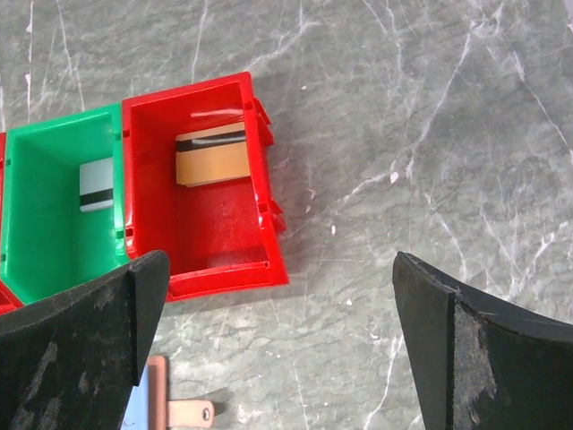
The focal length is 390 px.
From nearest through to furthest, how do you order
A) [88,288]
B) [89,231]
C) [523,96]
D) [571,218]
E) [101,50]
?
1. [88,288]
2. [571,218]
3. [523,96]
4. [89,231]
5. [101,50]

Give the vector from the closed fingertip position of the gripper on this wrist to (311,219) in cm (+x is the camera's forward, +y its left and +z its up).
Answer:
(22.3, -2.6, 1.4)

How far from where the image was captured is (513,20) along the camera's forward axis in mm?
376

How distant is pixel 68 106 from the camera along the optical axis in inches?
18.21

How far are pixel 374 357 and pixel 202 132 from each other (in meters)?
0.267

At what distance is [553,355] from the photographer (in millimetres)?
56

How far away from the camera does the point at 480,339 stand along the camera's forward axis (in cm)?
7.8

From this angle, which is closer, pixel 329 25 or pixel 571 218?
pixel 571 218

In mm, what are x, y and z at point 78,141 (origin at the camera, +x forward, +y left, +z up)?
(386, 206, 73)

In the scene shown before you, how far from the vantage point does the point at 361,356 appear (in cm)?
33.5

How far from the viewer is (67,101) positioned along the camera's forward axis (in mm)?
464

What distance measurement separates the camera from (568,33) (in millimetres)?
363

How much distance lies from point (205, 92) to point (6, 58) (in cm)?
34.4

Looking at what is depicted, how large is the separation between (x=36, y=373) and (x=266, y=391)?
300 millimetres

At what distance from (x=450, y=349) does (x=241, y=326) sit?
0.951ft

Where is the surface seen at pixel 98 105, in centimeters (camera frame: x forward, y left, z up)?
(45.3, 21.9, 12.8)

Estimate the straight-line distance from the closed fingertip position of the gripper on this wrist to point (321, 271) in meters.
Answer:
0.215

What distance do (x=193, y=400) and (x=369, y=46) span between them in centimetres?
38.7

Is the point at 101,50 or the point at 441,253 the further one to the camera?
the point at 101,50

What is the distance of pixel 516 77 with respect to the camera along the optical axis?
0.363 metres

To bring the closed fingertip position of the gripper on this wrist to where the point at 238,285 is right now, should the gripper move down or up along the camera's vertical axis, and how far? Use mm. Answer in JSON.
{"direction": "down", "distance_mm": 43}

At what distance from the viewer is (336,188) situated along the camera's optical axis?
1.226 ft

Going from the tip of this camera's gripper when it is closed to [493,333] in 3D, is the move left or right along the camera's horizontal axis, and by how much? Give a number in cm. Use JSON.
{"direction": "right", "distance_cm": 4.2}

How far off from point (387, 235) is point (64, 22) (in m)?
0.479

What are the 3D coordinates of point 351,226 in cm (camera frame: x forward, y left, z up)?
(36.3, -6.1, -1.0)

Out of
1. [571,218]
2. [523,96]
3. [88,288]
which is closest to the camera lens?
[88,288]

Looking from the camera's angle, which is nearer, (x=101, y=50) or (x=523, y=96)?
(x=523, y=96)
